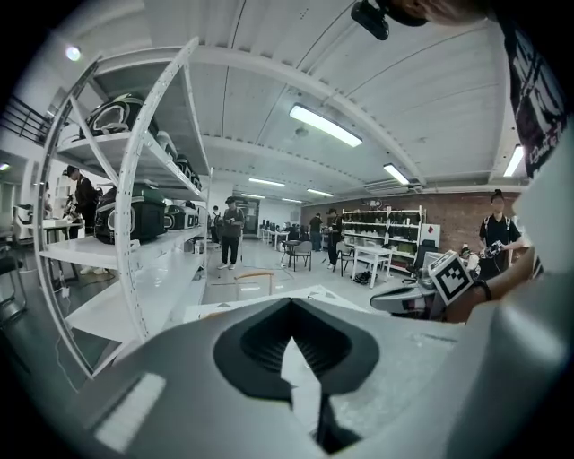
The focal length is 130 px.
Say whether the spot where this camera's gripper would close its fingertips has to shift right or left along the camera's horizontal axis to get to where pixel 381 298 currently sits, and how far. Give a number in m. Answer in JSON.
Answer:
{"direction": "right", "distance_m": 0.173}

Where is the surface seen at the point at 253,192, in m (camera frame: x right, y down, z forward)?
(-1.278, -1.437, 4.903)

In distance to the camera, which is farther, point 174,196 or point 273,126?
point 273,126

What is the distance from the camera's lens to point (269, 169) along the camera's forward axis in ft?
13.182

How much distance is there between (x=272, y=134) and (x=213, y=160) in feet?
7.012

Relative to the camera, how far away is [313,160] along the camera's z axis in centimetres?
323.9

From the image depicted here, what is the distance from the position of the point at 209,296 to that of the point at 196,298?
412mm

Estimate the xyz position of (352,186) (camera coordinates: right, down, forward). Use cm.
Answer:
(226.7, -154.3, 430.4)

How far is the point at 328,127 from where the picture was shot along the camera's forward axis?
4.938 feet

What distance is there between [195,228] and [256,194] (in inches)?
142.88

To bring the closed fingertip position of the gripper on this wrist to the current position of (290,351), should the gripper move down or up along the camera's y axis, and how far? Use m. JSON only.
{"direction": "down", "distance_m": 0.338}

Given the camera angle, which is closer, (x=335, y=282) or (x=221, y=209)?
(x=335, y=282)

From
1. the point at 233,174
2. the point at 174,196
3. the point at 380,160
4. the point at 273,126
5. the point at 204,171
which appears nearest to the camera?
the point at 174,196

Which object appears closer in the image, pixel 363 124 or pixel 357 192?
pixel 363 124

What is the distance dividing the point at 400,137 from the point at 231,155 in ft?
12.323

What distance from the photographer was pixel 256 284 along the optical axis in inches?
91.88

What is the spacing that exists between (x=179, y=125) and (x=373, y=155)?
3.376 metres

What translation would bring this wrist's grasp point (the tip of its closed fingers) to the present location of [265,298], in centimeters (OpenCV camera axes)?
(-13.0, 31.7, 57.9)

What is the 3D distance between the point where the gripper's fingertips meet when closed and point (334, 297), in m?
0.747

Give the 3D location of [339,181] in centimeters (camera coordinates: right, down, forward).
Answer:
(176.4, -166.3, 428.2)

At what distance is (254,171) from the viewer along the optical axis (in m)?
4.275

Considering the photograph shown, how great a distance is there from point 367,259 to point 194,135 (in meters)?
3.374

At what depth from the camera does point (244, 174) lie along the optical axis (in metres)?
4.519

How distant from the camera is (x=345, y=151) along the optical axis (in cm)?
261.5

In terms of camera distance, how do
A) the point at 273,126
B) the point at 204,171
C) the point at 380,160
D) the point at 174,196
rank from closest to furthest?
the point at 174,196
the point at 204,171
the point at 273,126
the point at 380,160

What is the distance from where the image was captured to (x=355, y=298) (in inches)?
78.76

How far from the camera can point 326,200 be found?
5.076m
